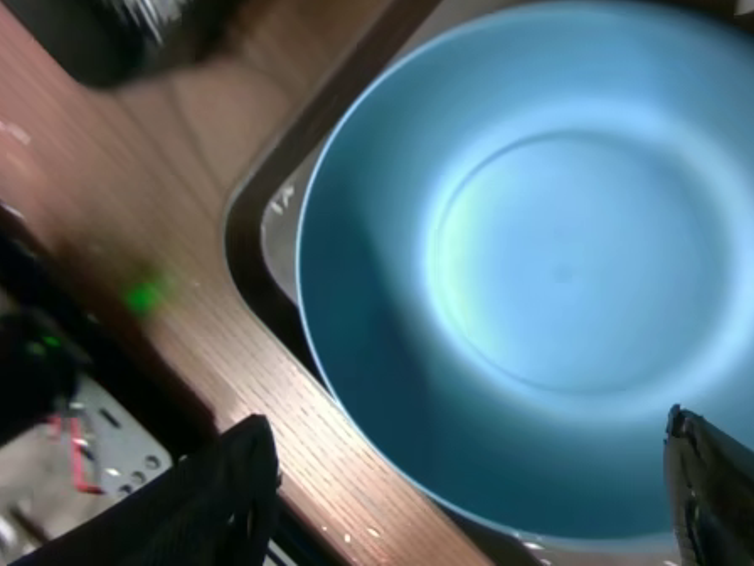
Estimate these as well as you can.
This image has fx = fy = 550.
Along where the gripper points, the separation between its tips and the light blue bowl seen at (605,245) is 5.5 inches.
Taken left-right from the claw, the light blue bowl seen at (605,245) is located 2.4 inches to the right.
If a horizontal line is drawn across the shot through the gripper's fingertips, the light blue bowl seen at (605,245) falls above it.
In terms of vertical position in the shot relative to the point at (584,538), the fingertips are further up.
